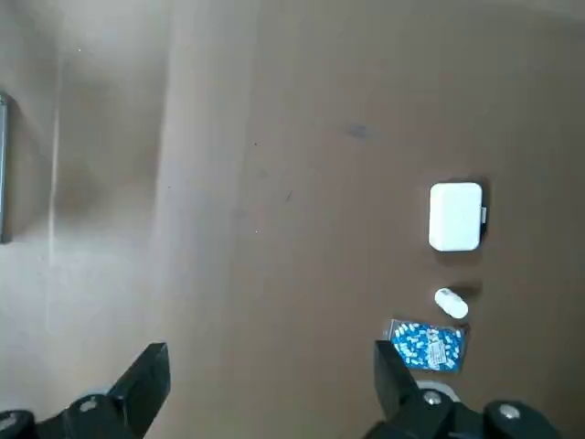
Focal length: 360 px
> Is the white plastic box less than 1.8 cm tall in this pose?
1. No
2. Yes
1. No
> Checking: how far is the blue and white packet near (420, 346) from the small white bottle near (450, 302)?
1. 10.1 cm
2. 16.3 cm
1. 10.1 cm
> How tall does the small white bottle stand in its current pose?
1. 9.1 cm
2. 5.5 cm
2. 5.5 cm
